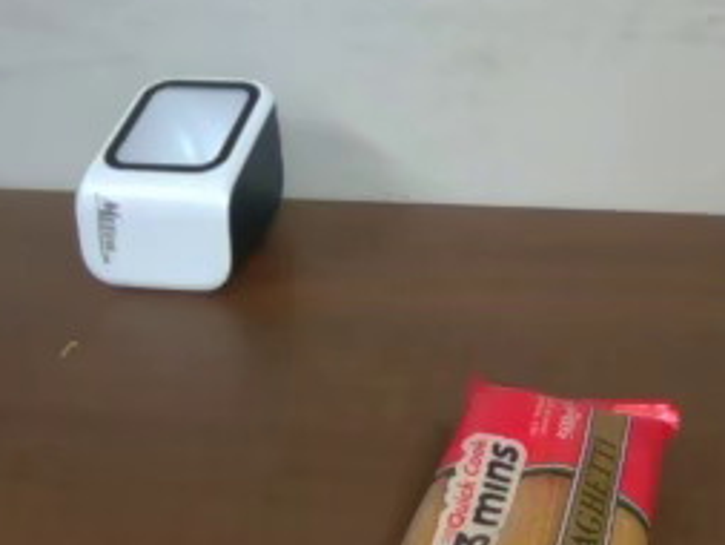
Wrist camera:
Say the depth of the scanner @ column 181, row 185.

532 millimeters

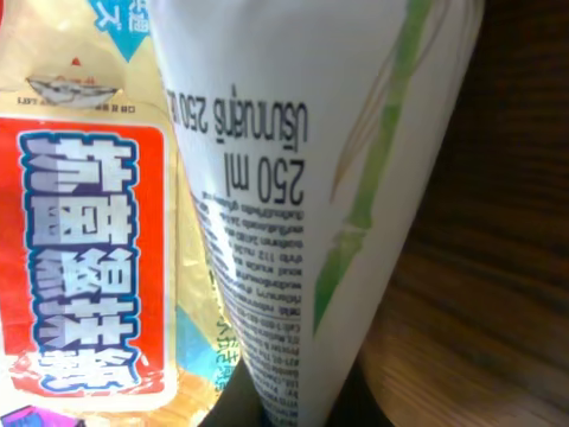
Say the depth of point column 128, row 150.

102 millimeters

